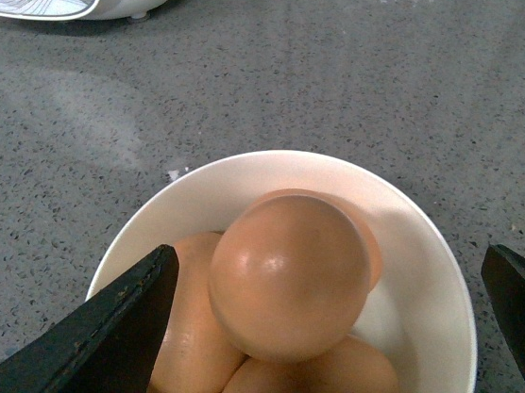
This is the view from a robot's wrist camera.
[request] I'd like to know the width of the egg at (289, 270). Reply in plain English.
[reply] 4.0 cm, roughly.
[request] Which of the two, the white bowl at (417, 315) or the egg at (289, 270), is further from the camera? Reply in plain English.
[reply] The white bowl is the more distant one.
